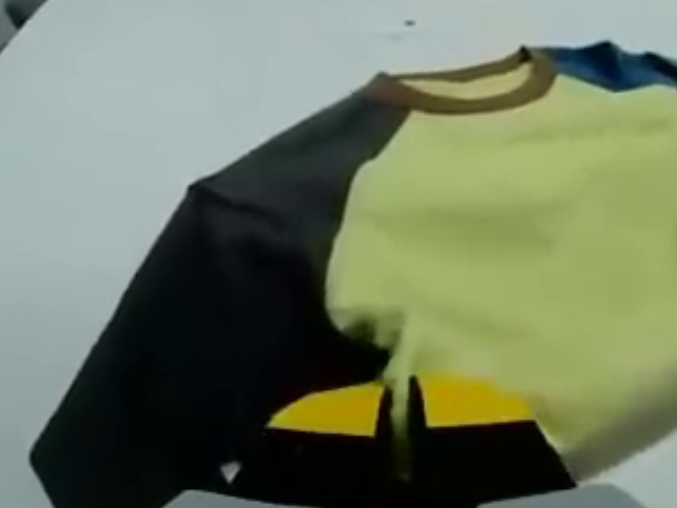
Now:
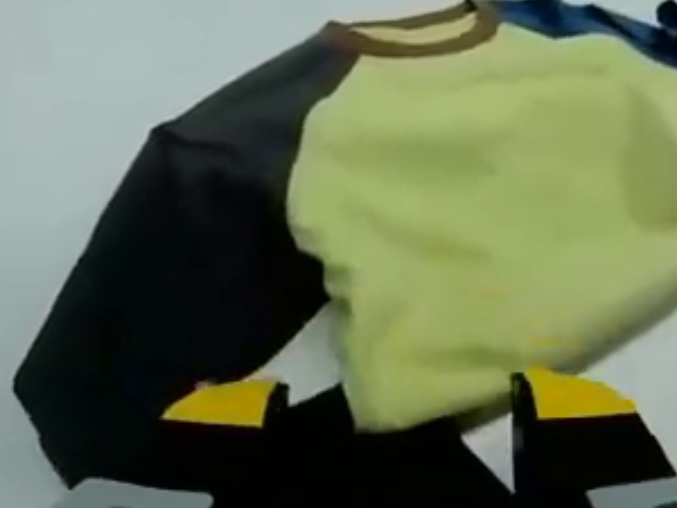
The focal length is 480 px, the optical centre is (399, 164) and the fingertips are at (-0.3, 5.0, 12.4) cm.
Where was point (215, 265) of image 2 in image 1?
[250, 338]
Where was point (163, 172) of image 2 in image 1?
[198, 231]
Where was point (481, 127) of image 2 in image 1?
[536, 190]
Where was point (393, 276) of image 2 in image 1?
[437, 362]
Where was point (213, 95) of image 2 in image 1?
[257, 150]
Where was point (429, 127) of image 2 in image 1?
[481, 194]
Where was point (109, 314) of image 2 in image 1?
[136, 385]
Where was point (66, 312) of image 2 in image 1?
[91, 379]
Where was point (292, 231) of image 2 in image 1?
[331, 308]
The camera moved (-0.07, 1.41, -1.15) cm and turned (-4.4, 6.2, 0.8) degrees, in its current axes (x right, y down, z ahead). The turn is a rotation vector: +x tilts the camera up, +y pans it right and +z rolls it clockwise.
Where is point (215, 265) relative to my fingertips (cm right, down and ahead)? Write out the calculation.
In image 1: (250, 338)
Lens distortion: too large to triangulate
Estimated depth ≈ 17.5 cm
Right of the camera ≈ -7.2 cm
Down from the camera ≈ 3.9 cm
Offset = (right, down, depth) − fingertips = (-7.2, 3.9, 17.5) − (-0.3, 5.0, 12.4) = (-6.9, -1.1, 5.1) cm
If I closed now, would that point be between the fingertips? no
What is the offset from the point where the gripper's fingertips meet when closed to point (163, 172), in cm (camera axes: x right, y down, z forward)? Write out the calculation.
In image 1: (198, 231)
Lens distortion: too large to triangulate
Estimated depth ≈ 20.7 cm
Right of the camera ≈ -11.1 cm
Down from the camera ≈ 0.4 cm
Offset = (right, down, depth) − fingertips = (-11.1, 0.4, 20.7) − (-0.3, 5.0, 12.4) = (-10.8, -4.6, 8.3) cm
If I closed now, would that point be between the fingertips? no
